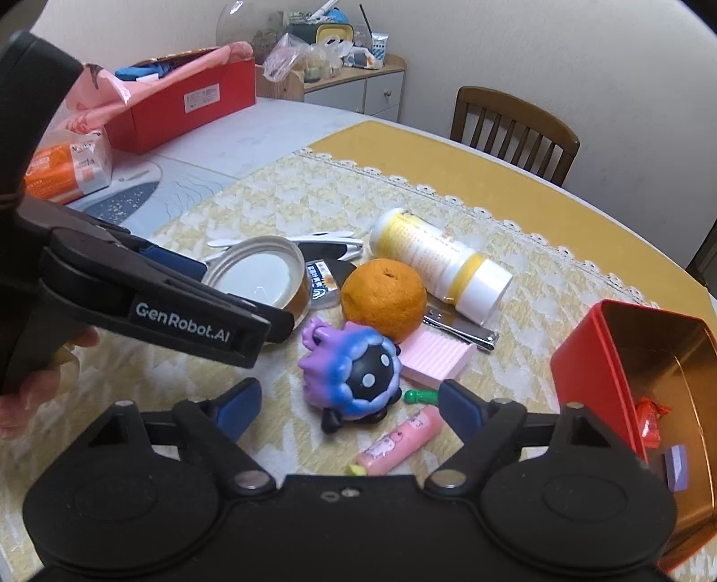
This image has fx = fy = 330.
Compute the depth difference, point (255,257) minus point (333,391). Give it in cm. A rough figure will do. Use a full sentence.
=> The distance from the camera to point (255,257) exceeds that to point (333,391) by 7 cm.
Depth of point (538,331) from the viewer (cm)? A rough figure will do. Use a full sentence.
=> Seen from the camera, point (538,331) lies at a depth of 23 cm.
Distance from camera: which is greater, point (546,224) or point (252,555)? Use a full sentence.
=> Comparing point (252,555) and point (546,224), the more distant object is point (546,224).
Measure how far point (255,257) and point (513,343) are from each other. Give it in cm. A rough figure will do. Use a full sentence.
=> Measured in 3D, the distance from point (255,257) to point (513,343) is 19 cm.
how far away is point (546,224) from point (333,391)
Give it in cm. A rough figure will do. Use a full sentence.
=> Point (546,224) lies at a distance from point (333,391) of about 33 cm.
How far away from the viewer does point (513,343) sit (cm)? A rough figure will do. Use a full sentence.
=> The camera sees point (513,343) at a depth of 23 cm.
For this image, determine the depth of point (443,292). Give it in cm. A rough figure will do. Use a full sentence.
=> Along the camera's viewing axis, point (443,292) is 22 cm out.
